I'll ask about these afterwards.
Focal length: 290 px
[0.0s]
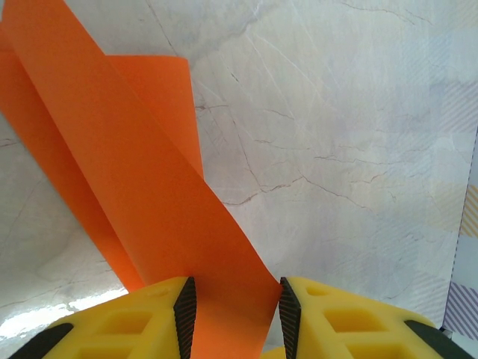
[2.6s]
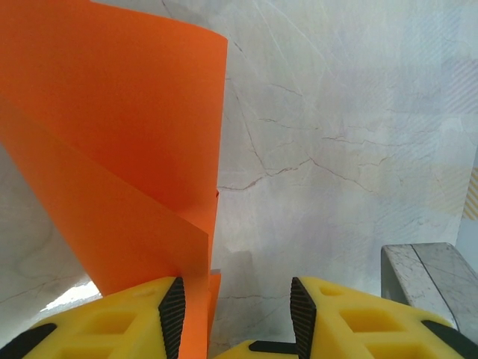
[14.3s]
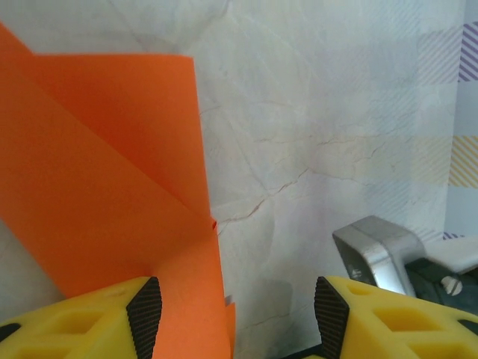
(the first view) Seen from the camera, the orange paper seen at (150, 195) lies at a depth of 96 millimeters.
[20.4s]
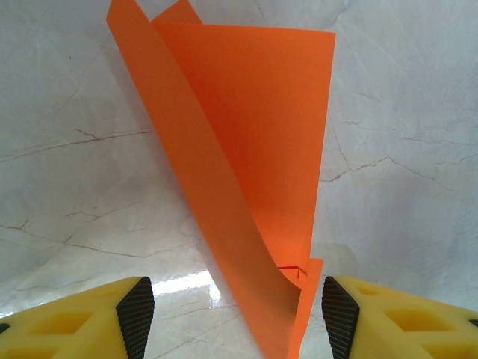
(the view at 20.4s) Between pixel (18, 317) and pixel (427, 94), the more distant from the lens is pixel (427, 94).
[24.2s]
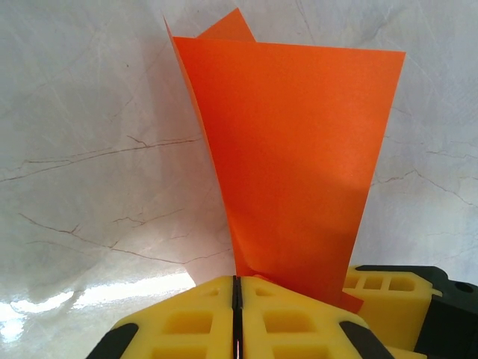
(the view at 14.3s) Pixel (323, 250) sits 188 millimeters from the camera.
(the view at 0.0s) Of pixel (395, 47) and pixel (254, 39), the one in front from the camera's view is pixel (254, 39).
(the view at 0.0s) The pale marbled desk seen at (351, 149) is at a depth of 215 millimeters.
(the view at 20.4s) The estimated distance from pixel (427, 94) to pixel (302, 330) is 175 millimeters.
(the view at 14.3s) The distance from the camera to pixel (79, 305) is 70 millimeters.
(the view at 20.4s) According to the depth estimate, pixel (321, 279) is 175 millimeters from the camera.
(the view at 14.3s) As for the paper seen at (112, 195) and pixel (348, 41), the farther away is pixel (348, 41).
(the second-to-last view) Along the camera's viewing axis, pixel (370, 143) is 177 millimeters out.
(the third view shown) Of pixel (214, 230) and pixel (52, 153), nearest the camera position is pixel (52, 153).
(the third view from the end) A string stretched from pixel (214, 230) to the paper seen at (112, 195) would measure 44 millimeters.
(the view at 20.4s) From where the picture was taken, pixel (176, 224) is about 126 millimeters away.
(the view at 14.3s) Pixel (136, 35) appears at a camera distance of 88 millimeters.
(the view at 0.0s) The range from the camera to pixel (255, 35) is 143 millimeters.
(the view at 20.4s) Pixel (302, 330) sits 170 millimeters from the camera.
